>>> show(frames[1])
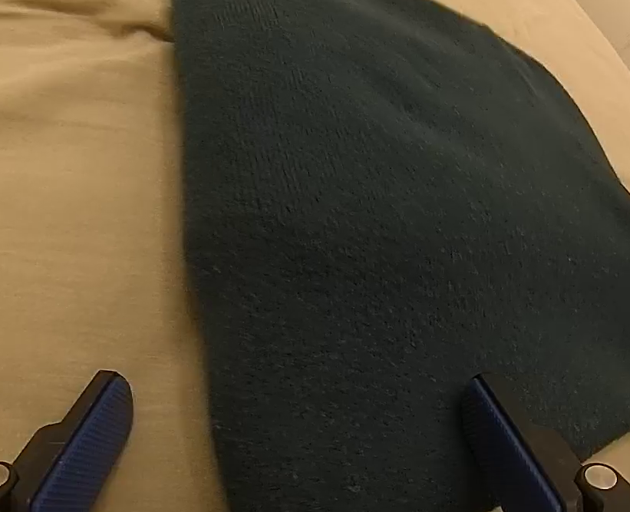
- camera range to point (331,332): 120 millimeters
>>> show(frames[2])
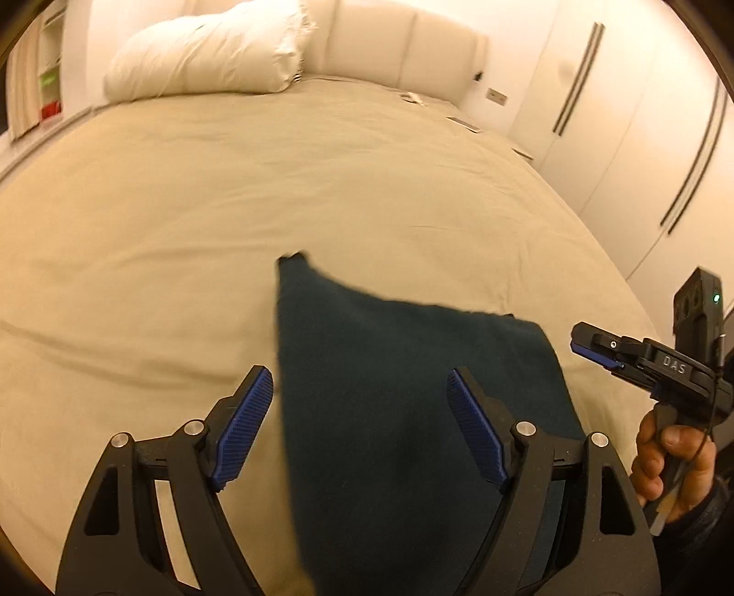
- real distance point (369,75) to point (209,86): 1259 millimeters
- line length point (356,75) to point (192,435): 2195 millimeters
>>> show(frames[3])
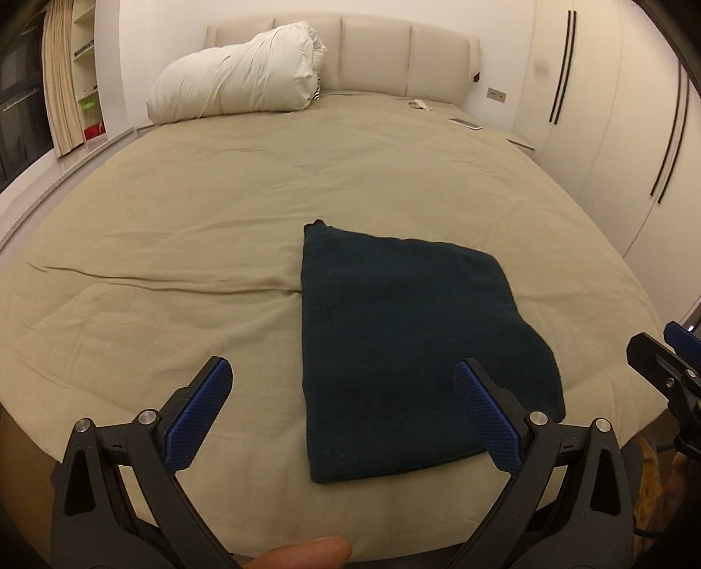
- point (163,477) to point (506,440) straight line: 101 millimeters
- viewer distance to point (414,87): 1705 millimeters
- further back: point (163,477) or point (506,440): Point (506,440)
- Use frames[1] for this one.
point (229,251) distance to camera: 123 millimeters
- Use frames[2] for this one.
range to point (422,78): 1668 millimeters
